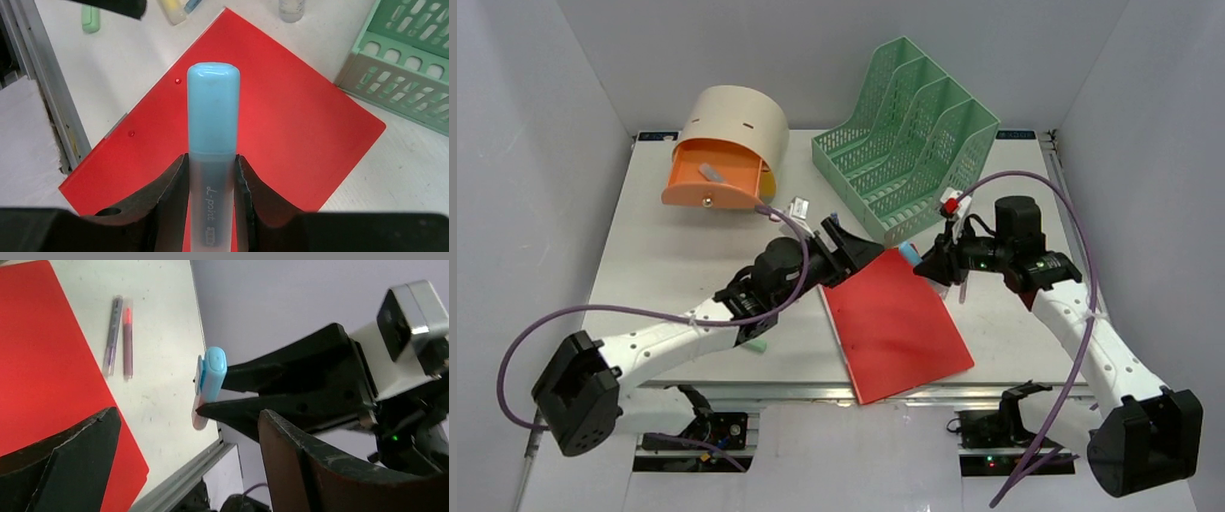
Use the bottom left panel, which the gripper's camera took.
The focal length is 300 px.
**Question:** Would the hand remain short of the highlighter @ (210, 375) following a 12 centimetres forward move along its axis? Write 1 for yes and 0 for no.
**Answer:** 0

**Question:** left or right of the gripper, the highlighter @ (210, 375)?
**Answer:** right

